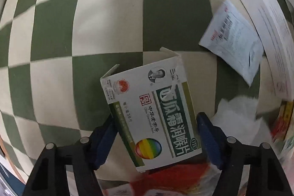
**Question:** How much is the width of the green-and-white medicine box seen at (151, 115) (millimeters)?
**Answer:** 62

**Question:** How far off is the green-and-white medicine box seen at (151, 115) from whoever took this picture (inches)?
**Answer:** 3.8

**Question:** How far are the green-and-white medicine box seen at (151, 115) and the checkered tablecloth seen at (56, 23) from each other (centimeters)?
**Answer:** 14.2

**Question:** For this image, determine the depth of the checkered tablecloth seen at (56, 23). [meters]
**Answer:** 0.104

